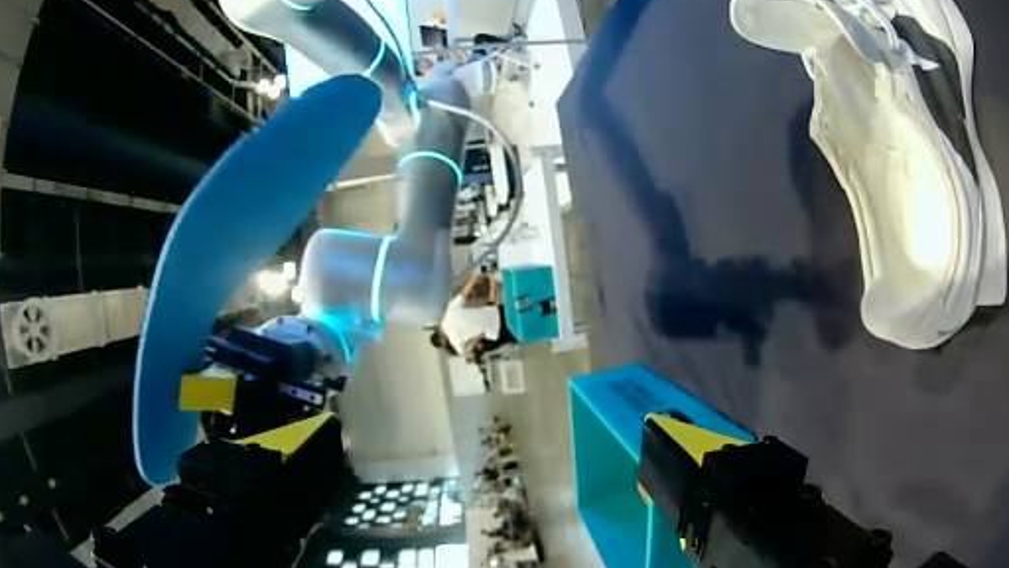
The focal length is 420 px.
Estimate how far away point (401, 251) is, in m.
0.48
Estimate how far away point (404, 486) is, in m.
7.76
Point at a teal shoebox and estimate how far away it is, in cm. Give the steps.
Position in the image: (529, 298)
Edge pixels: (526, 266), (533, 341)
Size in the image = √((533 − 526)² + (341 − 266)²) = 75 px
True size ≈ 29.3 cm
Distance from the camera = focal length × true size ÷ size in the image = 420 × 29.3 ÷ 75 = 164.1 cm
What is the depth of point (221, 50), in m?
4.49
